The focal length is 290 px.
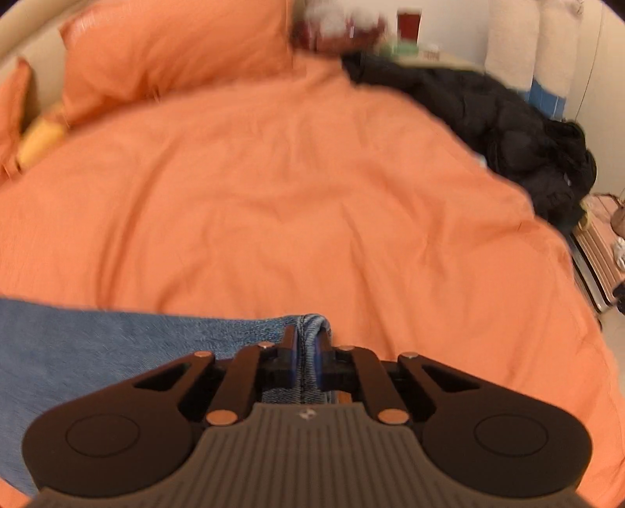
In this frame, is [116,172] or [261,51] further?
[261,51]

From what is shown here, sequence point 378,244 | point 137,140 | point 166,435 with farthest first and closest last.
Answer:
point 137,140, point 378,244, point 166,435

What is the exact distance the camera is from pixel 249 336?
169 mm

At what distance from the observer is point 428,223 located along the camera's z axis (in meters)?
0.247

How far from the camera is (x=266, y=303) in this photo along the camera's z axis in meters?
0.214

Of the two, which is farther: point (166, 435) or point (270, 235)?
point (270, 235)

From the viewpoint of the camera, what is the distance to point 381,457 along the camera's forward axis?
1.74 inches

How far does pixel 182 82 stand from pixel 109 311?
53.2 centimetres

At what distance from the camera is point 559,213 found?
1.746 ft

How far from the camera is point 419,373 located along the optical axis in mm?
76

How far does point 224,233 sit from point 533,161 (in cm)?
65.4

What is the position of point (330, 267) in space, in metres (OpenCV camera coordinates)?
(0.015, 0.004, 0.229)

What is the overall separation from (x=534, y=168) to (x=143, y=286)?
75.4cm

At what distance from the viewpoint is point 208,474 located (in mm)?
39

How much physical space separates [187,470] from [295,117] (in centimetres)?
41.7

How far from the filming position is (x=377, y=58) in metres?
0.410

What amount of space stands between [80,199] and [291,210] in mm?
322

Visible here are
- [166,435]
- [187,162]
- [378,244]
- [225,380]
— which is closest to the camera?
[166,435]

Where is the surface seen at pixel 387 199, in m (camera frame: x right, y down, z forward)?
(0.072, -0.061, 0.269)

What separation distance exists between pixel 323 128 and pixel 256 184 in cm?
13.3

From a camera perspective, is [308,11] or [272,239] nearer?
[272,239]

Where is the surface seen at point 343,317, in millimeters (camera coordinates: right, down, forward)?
(23, 38, 204)

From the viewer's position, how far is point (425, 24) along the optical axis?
775mm
